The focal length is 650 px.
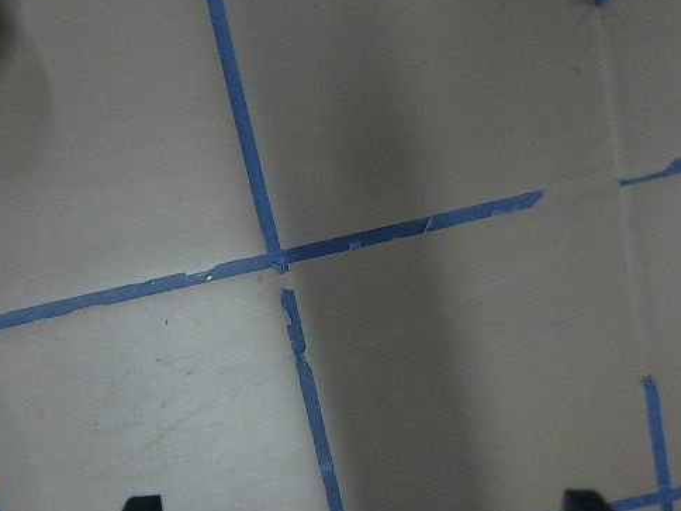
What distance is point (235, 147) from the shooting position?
0.427 metres

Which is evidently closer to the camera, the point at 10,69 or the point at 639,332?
the point at 10,69

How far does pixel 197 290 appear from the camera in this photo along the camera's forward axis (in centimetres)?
43.8

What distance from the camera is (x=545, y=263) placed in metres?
0.455

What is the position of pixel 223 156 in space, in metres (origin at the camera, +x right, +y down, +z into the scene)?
(-0.077, -0.065, 0.427)

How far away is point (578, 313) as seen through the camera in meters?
0.463

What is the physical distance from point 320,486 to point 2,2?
15.23 inches

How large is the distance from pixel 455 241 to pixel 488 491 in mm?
188

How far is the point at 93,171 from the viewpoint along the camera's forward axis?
42.1cm

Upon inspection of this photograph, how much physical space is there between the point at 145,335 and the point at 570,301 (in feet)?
0.968

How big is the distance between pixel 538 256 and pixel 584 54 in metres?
0.136

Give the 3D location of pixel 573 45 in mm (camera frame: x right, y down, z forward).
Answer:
(152, -137, 437)

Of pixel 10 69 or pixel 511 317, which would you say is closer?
pixel 10 69

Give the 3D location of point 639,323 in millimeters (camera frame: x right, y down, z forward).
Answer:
(210, 48, 468)

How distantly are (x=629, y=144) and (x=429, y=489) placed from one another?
0.278 metres

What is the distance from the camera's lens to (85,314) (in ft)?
1.423

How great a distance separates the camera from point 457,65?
0.432 metres

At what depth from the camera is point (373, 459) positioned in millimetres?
467

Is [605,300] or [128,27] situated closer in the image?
[128,27]

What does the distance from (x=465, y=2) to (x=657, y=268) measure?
8.86 inches

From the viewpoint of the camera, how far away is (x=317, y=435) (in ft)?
1.513
